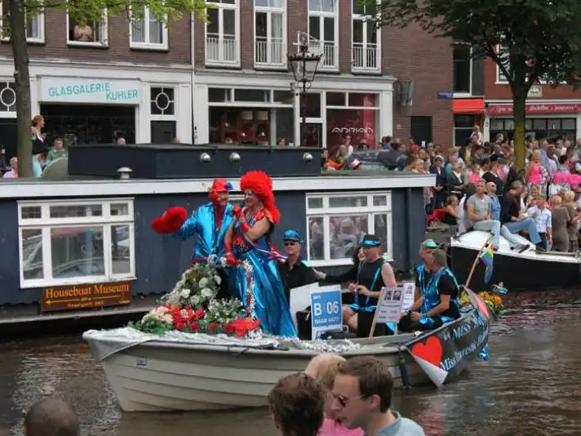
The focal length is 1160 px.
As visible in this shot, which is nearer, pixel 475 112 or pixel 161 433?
pixel 161 433

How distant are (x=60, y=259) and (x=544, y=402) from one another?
22.4 feet

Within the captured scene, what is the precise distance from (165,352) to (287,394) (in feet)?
20.4

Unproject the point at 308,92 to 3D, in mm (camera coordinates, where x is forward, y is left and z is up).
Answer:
(35662, -567, 3866)

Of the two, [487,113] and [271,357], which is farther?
[487,113]

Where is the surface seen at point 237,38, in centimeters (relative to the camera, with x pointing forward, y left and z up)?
(3393, 155, 526)

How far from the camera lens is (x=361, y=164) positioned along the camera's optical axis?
24.5 metres

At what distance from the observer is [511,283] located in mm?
21814

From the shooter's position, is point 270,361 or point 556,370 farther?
point 556,370

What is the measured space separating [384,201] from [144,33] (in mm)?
15510

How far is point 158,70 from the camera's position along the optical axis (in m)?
32.1

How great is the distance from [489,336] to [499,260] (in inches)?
223

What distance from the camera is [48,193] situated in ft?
50.4

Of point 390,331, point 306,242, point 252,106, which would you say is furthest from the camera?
point 252,106

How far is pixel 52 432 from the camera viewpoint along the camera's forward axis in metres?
4.71

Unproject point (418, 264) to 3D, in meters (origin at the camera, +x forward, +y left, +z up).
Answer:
(18.64, -2.06, -0.74)

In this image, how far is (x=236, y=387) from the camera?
11.6 metres

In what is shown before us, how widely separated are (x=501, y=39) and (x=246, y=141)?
342 inches

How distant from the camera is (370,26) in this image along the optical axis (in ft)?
122

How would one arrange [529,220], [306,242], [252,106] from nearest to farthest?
[306,242]
[529,220]
[252,106]

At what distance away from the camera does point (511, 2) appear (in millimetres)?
27416

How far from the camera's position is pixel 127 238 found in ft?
53.1

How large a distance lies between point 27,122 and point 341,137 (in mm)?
18384
